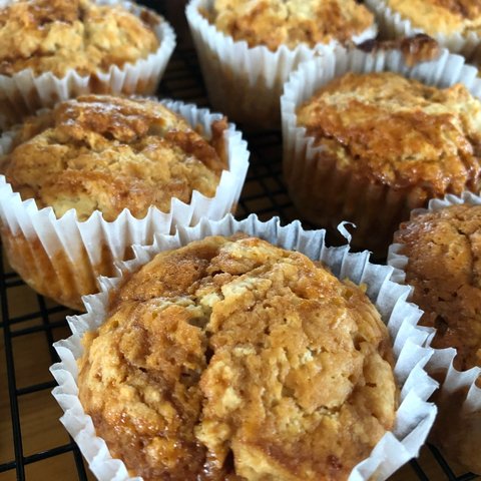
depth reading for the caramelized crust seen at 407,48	29.2 cm
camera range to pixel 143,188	24.6 cm
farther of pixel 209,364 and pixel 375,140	Pixel 375,140
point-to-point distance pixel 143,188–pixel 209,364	6.3 cm
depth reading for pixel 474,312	22.6 cm
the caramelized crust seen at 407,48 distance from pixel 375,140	4.6 cm
